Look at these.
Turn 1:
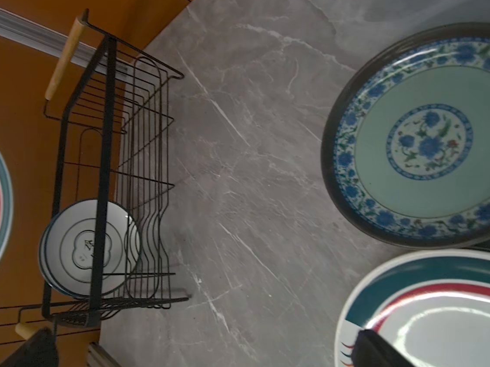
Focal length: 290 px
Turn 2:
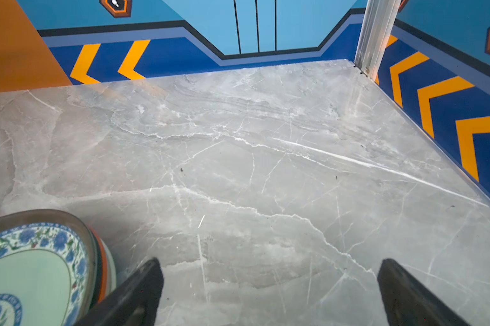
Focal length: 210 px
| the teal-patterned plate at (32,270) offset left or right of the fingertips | Left by 16.4 cm |
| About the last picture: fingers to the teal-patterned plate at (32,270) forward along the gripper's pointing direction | 3.5 cm |
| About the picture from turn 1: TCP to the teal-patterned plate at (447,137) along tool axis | 13.4 cm |
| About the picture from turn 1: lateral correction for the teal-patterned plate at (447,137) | Right |
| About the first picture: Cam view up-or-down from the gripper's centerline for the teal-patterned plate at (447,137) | Up |
